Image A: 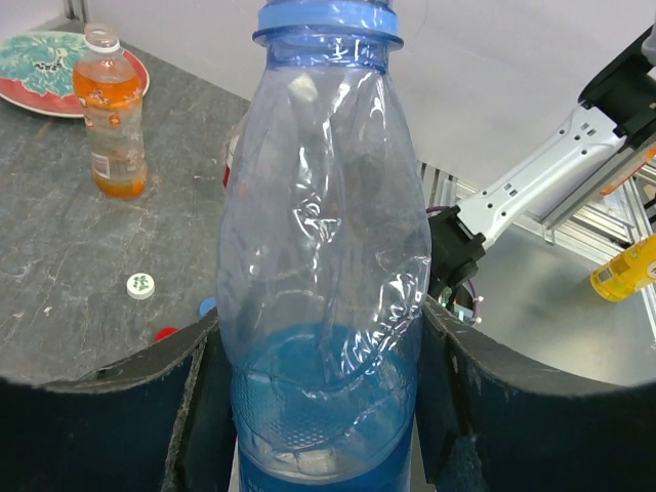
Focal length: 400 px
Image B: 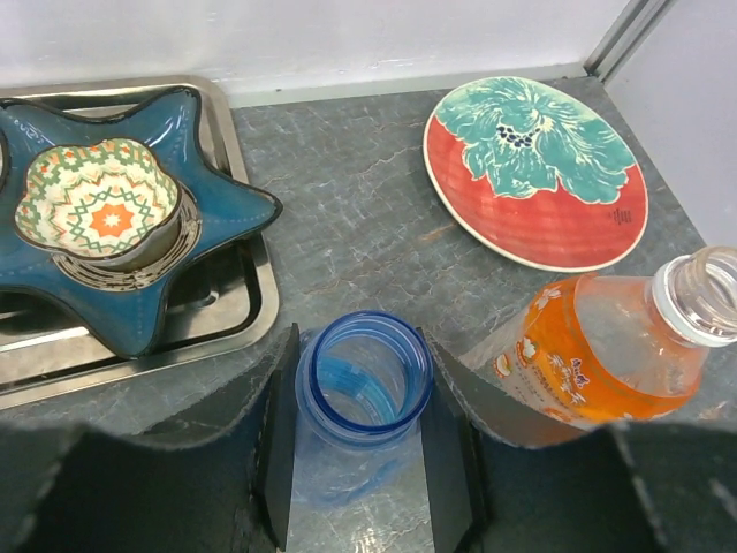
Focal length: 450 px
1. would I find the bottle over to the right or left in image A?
left
